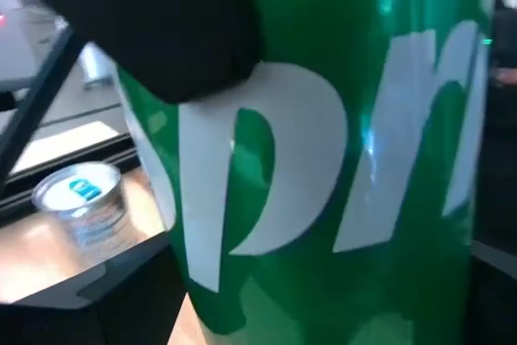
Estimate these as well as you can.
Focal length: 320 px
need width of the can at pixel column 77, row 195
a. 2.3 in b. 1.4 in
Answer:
a
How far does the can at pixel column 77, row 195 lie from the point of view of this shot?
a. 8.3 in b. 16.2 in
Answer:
a
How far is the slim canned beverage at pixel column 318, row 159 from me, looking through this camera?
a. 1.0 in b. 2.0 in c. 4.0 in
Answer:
b
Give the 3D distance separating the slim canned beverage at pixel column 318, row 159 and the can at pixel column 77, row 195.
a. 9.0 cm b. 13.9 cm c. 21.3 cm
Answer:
c
